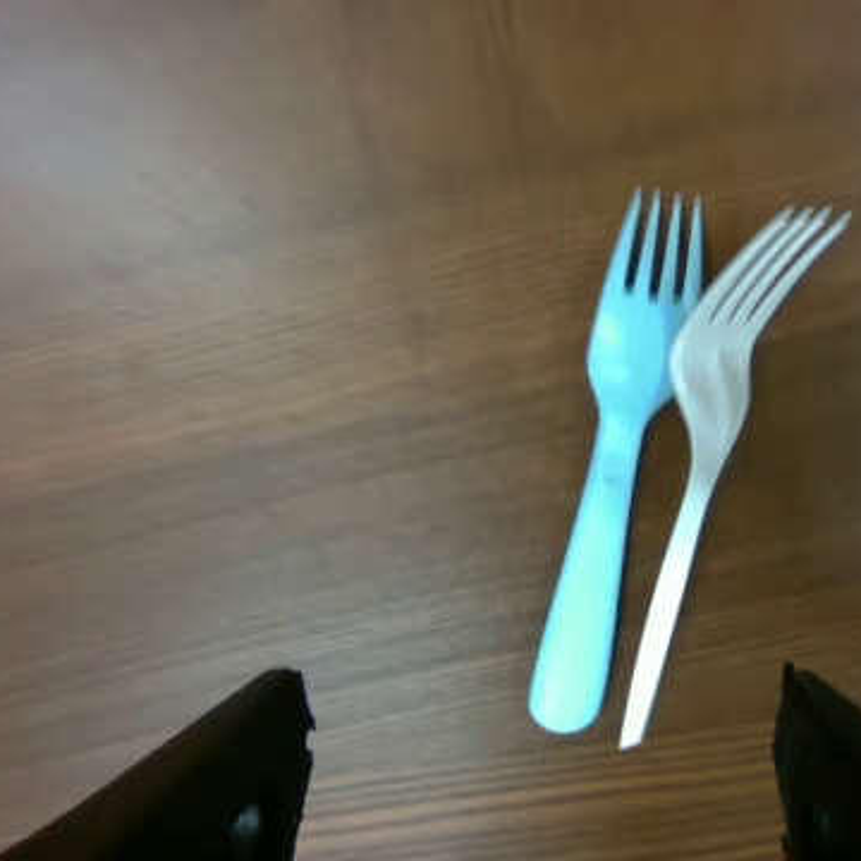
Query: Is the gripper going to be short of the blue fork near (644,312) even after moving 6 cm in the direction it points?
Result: Yes
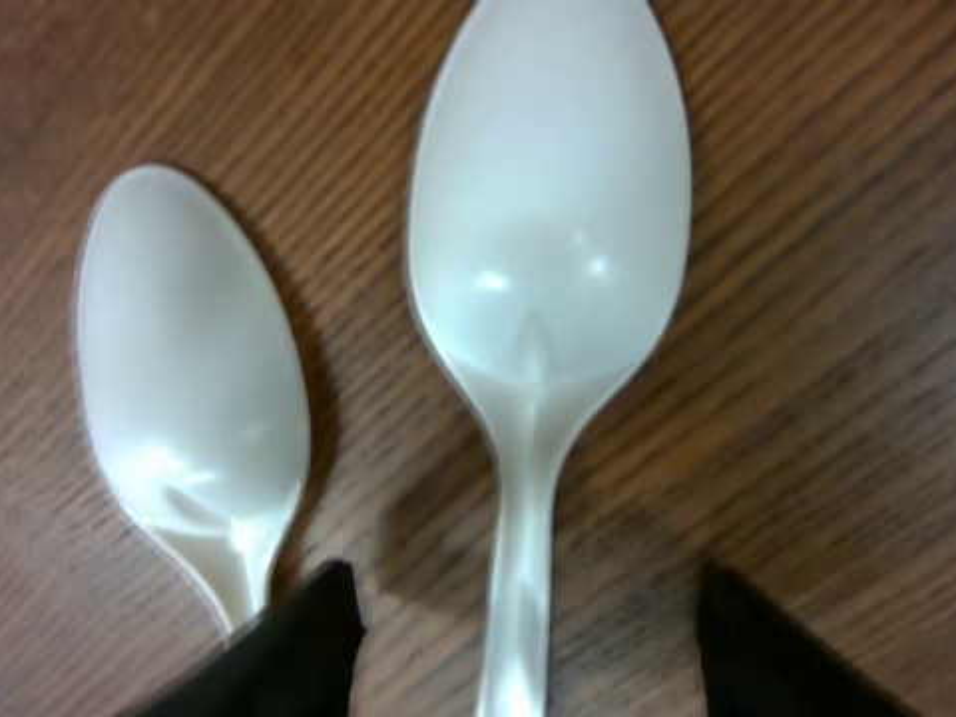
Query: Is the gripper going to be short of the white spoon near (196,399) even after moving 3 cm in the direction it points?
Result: No
